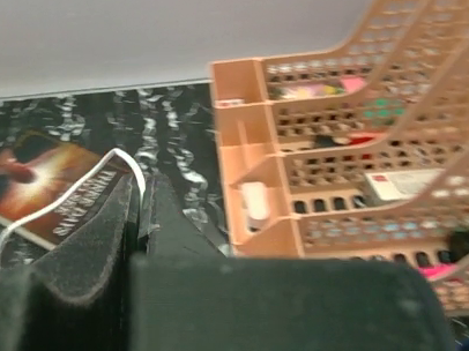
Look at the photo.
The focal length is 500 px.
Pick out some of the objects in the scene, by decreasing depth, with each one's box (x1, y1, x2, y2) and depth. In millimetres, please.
white box: [364, 169, 442, 206], 562 mm
white eraser: [240, 182, 269, 229], 557 mm

